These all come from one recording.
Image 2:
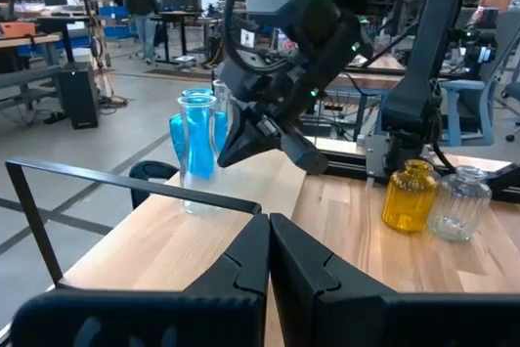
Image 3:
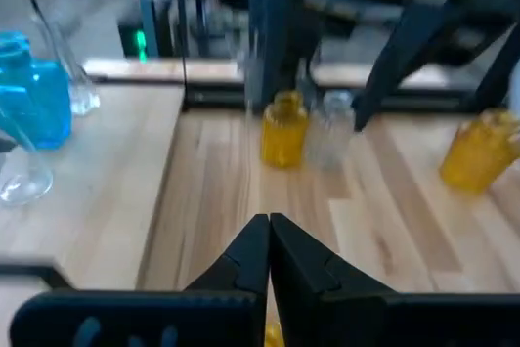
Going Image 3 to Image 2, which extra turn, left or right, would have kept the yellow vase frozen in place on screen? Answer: Right
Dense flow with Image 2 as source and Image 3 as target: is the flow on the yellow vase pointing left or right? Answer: Left
